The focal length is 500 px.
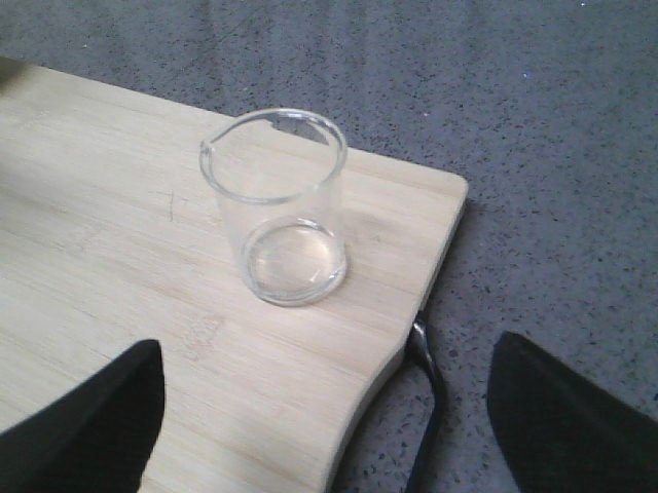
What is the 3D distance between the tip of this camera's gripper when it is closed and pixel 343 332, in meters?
0.07

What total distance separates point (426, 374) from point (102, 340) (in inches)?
4.81

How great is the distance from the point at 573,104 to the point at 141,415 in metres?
0.31

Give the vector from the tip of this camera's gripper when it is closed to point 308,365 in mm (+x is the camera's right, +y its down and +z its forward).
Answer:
(-9, 14, 62)

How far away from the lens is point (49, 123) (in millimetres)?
290

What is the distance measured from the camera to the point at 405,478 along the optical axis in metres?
0.17

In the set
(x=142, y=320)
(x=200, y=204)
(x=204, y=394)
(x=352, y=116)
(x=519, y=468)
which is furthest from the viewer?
(x=352, y=116)

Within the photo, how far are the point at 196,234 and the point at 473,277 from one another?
4.95 inches

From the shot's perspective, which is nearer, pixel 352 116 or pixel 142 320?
pixel 142 320

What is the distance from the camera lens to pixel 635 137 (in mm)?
292

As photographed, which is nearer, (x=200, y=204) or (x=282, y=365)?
(x=282, y=365)

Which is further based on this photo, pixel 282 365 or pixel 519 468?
pixel 282 365

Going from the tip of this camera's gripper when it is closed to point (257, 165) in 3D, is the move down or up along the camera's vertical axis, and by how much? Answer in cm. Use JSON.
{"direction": "up", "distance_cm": 6.3}

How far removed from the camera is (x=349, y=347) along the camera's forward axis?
18.4 centimetres

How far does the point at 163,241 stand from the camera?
8.80 inches

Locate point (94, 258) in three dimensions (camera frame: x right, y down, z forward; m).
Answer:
(-0.103, 0.010, 0.219)

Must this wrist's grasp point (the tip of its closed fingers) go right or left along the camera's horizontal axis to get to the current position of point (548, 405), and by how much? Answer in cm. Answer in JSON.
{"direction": "right", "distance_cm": 3.5}

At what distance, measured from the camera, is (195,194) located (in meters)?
0.24

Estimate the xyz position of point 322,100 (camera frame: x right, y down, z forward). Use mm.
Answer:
(-7, -89, 331)

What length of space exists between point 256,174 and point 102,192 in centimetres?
8.3

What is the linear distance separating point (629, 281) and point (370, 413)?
13.0 cm

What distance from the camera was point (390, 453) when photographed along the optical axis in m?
0.17

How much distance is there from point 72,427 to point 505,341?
8.2 cm

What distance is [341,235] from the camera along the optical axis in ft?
0.73

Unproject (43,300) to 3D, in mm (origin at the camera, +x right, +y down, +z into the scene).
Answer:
(-117, 26, 205)

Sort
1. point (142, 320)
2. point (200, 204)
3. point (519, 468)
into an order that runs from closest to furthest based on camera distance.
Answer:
point (519, 468) < point (142, 320) < point (200, 204)

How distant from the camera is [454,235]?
9.64 inches
